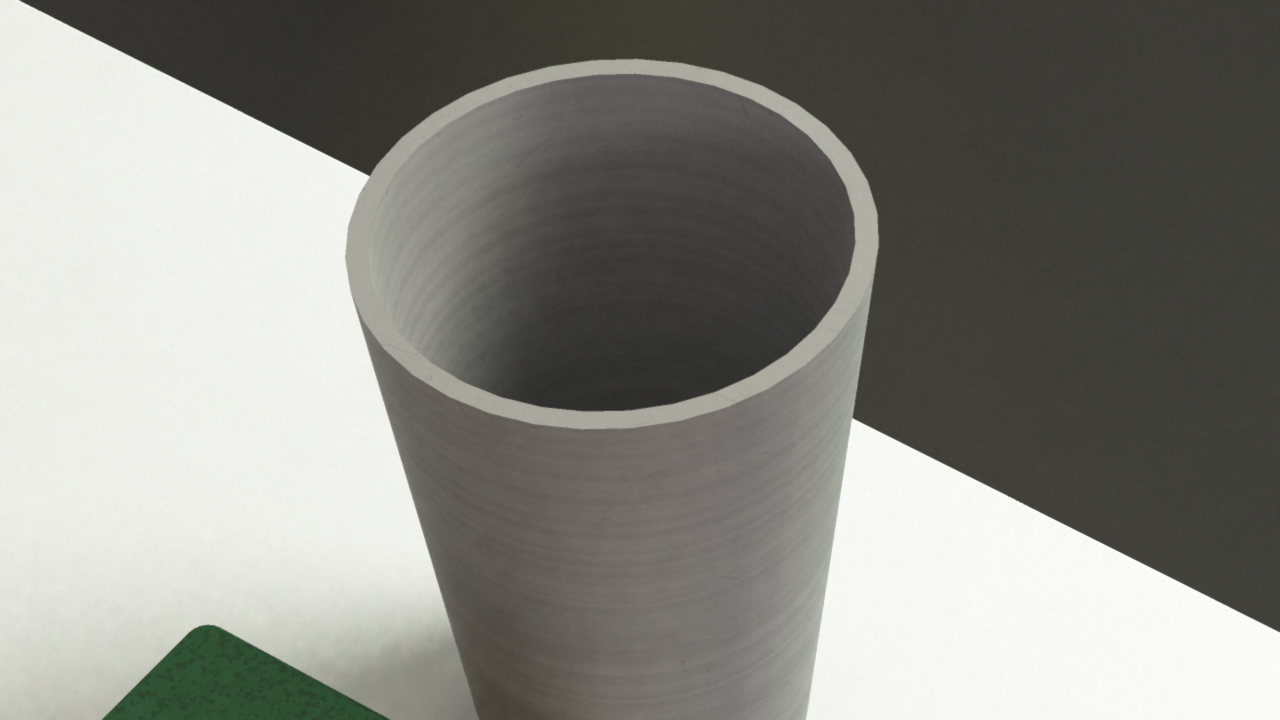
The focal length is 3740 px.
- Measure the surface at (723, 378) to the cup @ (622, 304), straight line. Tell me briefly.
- Looks like 1.8 cm.
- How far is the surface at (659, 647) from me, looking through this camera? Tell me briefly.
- Depth: 49.9 cm.
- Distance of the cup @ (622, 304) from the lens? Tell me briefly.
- About 53.2 cm.
